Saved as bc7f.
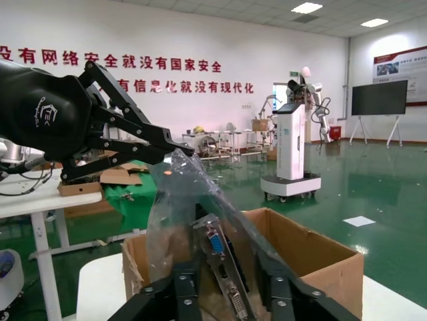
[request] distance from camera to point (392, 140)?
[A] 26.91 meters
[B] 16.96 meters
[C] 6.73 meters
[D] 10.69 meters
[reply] C
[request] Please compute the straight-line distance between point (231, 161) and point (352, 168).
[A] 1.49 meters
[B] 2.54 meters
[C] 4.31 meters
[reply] B
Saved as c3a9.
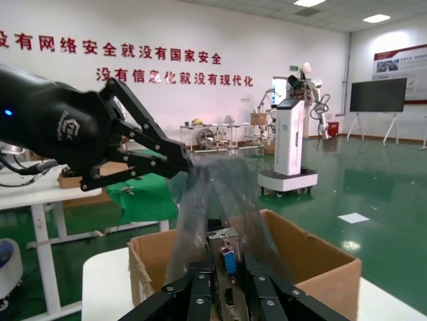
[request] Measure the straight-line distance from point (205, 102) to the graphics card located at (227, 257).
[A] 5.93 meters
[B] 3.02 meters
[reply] A
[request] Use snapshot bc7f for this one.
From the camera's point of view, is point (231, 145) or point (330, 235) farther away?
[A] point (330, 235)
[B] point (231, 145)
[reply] B
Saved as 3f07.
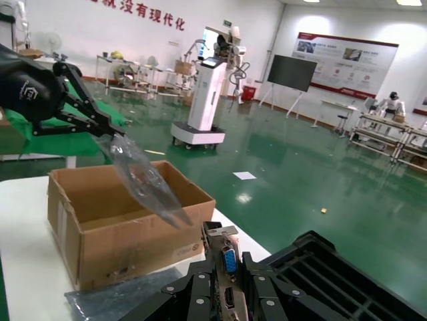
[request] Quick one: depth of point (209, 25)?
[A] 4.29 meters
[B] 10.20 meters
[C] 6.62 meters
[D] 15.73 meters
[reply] C
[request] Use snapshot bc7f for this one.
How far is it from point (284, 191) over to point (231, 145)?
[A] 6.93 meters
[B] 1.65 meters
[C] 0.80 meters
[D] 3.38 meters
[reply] D
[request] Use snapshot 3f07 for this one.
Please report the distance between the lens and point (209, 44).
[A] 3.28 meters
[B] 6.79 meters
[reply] B
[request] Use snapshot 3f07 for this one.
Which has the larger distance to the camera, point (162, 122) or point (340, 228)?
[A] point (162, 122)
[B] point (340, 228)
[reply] A
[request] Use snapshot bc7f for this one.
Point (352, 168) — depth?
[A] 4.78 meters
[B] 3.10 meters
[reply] A
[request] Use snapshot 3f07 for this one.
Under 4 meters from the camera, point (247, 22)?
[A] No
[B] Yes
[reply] A
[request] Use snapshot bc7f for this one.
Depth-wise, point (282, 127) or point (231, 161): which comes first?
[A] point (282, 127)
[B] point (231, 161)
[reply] A
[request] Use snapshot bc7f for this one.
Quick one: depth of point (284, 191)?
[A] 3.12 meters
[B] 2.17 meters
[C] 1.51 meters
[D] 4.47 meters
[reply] A
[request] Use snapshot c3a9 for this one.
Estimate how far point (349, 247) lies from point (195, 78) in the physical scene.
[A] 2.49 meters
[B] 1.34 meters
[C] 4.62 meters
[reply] C
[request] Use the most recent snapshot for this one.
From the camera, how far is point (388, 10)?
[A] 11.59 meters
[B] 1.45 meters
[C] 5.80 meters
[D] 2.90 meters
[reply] C
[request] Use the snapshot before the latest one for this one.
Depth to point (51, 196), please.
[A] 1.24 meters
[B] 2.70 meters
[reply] A
